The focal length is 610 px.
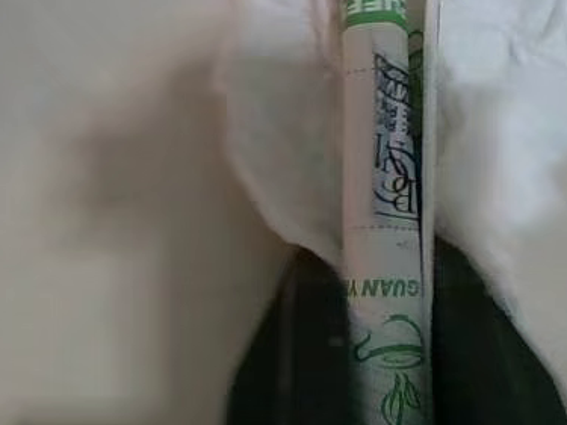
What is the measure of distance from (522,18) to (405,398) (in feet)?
0.219

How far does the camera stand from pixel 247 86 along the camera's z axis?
3.88 inches

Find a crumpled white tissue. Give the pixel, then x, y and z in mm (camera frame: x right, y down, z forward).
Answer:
(552, 43), at (46, -29, 100)

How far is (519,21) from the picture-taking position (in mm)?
101

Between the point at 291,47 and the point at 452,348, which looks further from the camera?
the point at 291,47

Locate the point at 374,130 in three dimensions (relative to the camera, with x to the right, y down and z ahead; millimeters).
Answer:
(14, -12, 93)

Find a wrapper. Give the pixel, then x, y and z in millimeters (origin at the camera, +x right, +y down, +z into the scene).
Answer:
(389, 164), at (16, -7, 90)

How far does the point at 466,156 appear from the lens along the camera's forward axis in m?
0.094

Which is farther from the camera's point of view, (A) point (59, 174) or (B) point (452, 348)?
(A) point (59, 174)

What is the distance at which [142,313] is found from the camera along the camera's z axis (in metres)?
0.098

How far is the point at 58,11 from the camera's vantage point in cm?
11.7

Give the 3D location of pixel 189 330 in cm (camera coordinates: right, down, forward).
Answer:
(-1.4, 1.7, 9.3)

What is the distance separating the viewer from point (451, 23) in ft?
0.330

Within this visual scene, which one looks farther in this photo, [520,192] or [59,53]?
[59,53]

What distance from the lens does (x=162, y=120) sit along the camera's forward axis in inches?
4.19

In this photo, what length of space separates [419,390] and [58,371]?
0.056m

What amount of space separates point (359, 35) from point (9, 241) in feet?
0.220

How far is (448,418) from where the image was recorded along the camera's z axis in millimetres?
67

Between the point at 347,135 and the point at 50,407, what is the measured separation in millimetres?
60
